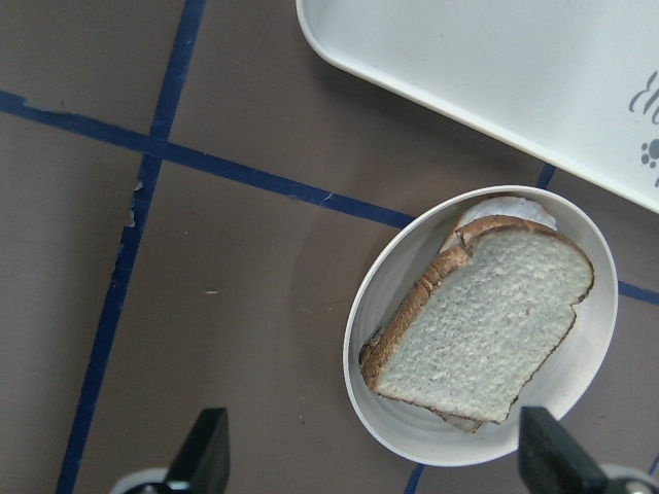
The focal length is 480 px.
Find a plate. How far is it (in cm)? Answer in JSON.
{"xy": [406, 427], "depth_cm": 33.6}
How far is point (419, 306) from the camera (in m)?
0.285
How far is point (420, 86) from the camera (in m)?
0.280
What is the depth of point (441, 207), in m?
0.278
